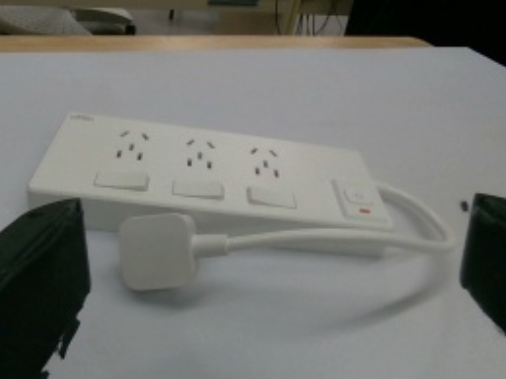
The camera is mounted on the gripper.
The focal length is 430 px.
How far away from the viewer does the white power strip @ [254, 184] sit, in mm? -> 265 millimeters
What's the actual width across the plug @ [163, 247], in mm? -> 35 millimeters
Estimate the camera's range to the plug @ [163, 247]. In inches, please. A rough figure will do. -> 8 inches
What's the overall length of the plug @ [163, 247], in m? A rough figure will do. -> 0.05 meters
